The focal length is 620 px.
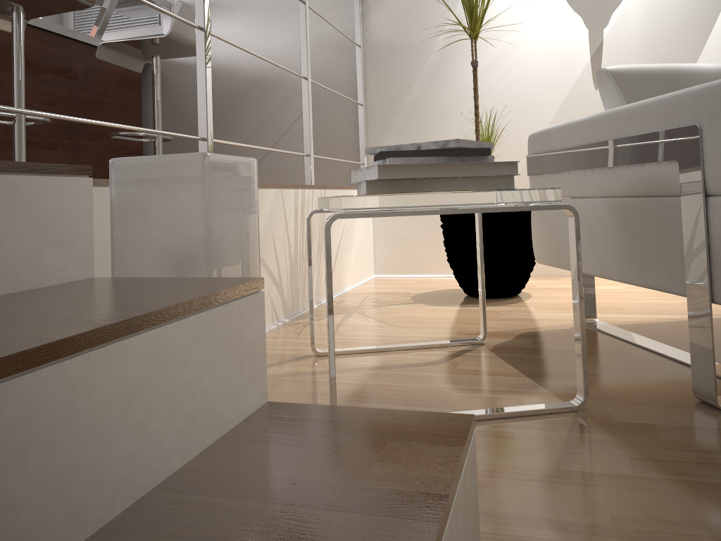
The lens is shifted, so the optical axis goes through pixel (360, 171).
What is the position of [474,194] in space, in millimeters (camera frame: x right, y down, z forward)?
(201, 39, 1091)

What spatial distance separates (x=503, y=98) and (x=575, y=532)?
94.0 inches

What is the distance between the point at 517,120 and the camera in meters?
2.91

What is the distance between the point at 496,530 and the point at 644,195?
0.79 m

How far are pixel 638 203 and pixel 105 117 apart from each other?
2.65m

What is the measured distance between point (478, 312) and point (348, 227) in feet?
2.73

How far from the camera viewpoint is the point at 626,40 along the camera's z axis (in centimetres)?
279

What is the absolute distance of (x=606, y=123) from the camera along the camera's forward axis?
4.59 ft

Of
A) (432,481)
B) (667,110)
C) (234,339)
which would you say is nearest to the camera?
(432,481)

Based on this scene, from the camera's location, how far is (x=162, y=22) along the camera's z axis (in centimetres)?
349

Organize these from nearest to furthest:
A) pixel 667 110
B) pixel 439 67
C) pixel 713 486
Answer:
pixel 713 486, pixel 667 110, pixel 439 67

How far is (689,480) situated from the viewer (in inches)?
32.5

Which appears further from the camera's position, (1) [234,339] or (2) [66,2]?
(2) [66,2]

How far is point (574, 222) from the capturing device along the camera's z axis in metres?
1.12

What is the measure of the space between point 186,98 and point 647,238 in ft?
8.93

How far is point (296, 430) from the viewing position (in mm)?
655

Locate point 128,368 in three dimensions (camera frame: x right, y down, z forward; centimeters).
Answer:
(-19, 16, 51)

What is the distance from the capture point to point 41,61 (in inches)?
108

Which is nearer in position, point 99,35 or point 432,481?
point 432,481

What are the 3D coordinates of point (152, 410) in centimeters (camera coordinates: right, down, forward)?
(-18, 21, 54)

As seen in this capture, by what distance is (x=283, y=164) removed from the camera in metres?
3.25

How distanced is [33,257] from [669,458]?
91 centimetres

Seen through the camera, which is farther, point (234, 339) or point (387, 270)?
point (387, 270)
